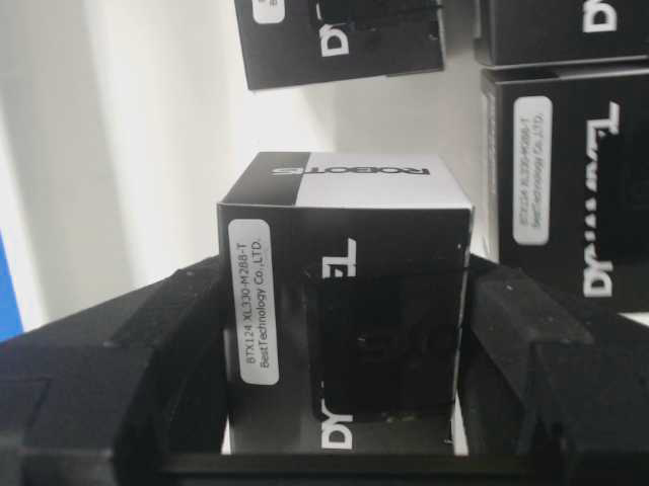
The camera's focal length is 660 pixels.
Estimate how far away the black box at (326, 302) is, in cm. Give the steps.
Real size ≈ 4.3 cm
Opposite edges: (233, 302), (463, 304)
Size in the image = √((463 − 233)² + (304 − 302)²) = 230 px
Distance from the camera = focal length × real size / size in the image = 660 × 4.3 / 230 = 12.3 cm
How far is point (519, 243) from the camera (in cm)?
16.6
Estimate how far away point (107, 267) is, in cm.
23.8
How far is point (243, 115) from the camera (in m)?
0.217
